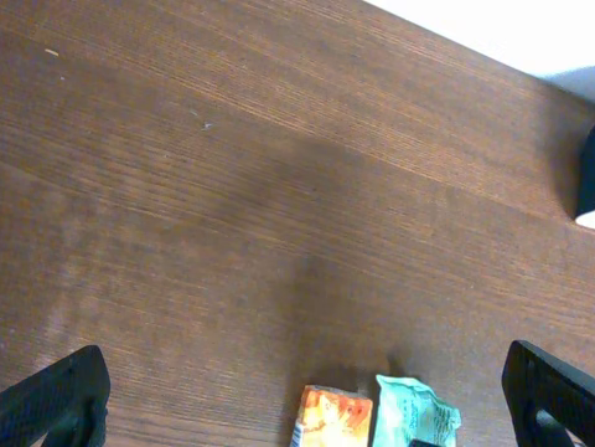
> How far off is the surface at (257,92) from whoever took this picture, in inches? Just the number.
13.7
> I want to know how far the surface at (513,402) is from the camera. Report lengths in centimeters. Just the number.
8.9
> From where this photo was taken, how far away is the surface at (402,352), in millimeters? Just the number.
352
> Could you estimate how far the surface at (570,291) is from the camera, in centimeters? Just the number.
40.2
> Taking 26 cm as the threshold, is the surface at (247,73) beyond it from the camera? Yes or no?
Yes.
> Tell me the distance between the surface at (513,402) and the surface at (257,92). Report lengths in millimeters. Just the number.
313
